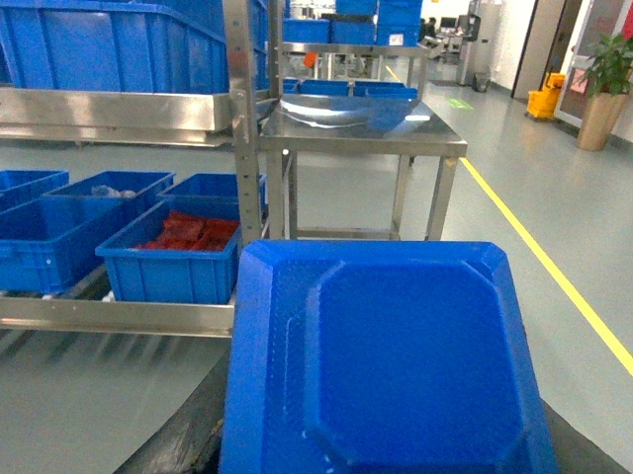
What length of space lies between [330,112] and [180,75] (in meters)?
0.569

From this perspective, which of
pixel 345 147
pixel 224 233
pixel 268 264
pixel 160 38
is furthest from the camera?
pixel 224 233

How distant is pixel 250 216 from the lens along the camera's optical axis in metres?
1.084

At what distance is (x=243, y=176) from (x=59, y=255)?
22.99 inches

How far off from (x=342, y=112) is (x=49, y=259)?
3.195 ft

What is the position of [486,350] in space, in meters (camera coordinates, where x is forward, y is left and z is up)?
(0.063, -0.025, -0.016)

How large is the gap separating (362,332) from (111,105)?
0.905 metres

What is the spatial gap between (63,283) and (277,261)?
4.313ft

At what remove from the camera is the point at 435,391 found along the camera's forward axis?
6.2cm

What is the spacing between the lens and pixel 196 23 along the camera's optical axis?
0.895 metres

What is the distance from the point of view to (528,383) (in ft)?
0.204

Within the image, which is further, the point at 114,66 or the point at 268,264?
the point at 114,66

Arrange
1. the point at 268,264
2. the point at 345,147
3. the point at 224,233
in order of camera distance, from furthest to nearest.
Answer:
1. the point at 224,233
2. the point at 345,147
3. the point at 268,264

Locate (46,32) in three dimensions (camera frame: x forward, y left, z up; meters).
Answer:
(0.753, 0.527, 0.408)

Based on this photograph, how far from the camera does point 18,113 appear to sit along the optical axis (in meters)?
0.809

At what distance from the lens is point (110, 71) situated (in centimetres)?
78.4

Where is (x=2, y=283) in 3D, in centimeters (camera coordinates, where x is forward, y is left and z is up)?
(114.4, 92.9, -10.7)

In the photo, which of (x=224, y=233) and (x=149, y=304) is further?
(x=224, y=233)

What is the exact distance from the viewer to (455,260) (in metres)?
0.068

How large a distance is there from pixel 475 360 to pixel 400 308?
1.4 cm

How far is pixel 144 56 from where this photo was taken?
772 millimetres

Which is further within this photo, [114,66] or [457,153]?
[457,153]

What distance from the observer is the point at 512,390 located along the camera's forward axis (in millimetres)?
61
